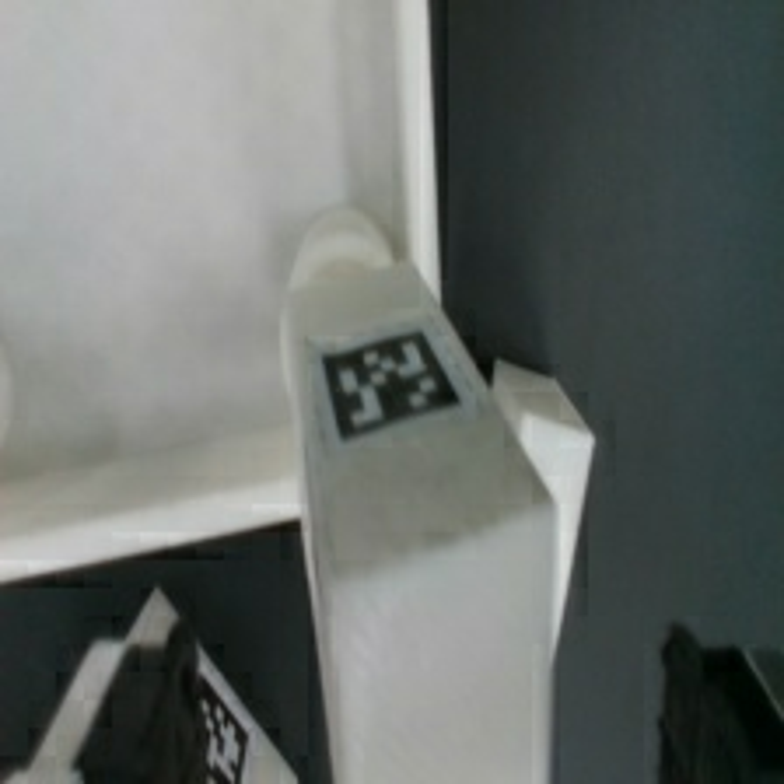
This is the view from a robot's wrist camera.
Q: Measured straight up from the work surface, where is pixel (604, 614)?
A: ~0 mm.
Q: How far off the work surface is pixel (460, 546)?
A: ~106 mm.
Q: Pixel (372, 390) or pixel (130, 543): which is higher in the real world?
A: Pixel (372, 390).
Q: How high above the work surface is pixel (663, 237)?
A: ~0 mm.
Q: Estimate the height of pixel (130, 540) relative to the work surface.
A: ~30 mm.
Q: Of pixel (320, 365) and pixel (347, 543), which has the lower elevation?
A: Pixel (320, 365).
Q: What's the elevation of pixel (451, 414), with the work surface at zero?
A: ~87 mm.
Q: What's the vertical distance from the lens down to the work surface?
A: ~168 mm.
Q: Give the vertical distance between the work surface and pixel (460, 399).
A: ~84 mm.
